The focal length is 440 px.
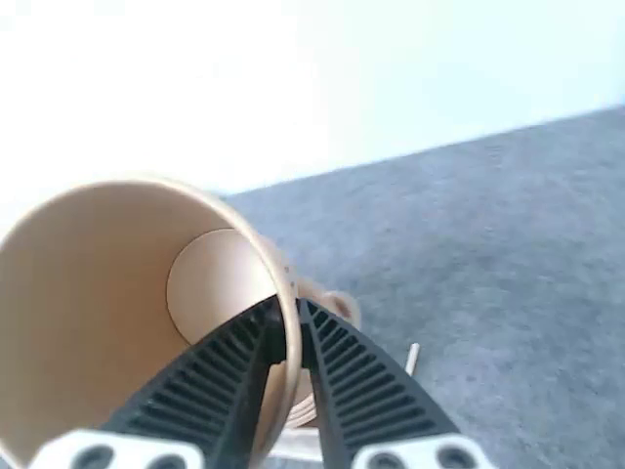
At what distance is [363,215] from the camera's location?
1.526 feet

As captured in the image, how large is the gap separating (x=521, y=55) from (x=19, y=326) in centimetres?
48.2

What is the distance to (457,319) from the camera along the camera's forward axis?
1.241ft

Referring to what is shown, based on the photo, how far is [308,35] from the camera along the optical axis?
41.9cm

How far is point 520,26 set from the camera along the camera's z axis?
426 mm

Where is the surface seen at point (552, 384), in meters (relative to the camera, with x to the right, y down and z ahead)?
(0.181, 0.115, 0.331)

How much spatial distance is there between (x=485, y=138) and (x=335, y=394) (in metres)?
0.434

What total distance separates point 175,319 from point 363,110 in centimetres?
36.9

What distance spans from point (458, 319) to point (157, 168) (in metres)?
0.387

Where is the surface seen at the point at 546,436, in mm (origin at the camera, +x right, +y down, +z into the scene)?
(169, 147, 316)

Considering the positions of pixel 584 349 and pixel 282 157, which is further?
pixel 282 157

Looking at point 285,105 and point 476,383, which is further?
point 285,105

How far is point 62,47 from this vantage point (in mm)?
408

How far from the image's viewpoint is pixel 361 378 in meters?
0.097

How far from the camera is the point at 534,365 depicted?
0.341 m

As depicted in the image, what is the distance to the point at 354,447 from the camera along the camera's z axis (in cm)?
7.9

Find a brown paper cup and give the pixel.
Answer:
(128, 294)
